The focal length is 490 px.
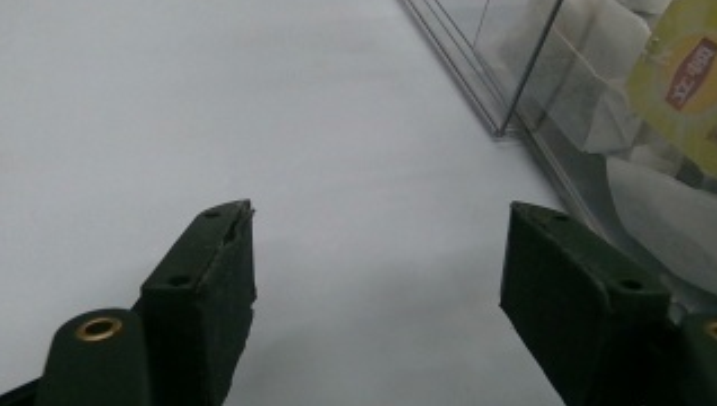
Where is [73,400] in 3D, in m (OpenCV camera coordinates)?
(-0.034, 0.024, 0.056)

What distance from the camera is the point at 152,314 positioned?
72 millimetres

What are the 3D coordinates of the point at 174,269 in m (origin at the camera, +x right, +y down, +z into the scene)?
(-0.030, 0.011, 0.078)

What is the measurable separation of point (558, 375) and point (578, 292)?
0.018 meters

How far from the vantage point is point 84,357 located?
0.204ft

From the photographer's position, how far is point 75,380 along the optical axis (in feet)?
0.193

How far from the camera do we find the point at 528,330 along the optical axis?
113mm

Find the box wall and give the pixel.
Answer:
(530, 41)

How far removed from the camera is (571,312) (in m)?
0.091

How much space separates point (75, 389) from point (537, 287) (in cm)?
8.8

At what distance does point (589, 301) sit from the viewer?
0.086 metres

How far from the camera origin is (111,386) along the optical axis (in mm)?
58

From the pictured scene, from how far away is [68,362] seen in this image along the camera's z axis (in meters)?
0.062
